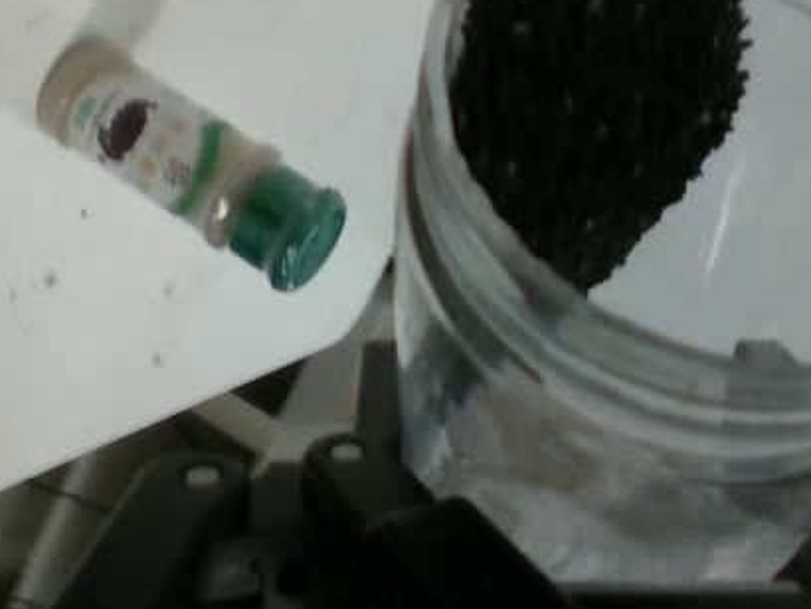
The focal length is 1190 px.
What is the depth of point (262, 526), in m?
0.139
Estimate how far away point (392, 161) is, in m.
0.738
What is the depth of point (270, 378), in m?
1.334
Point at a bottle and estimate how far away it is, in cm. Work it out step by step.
Position in the image: (226, 182)
Edges: (51, 68), (326, 254)
Apparent size = sqrt((326 - 51)^2 + (254 - 68)^2) = 332 px
Physical size: about 10.8 cm
Distance = focal length * physical size / apparent size = 1190 * 10.8 / 332 = 38.7 cm
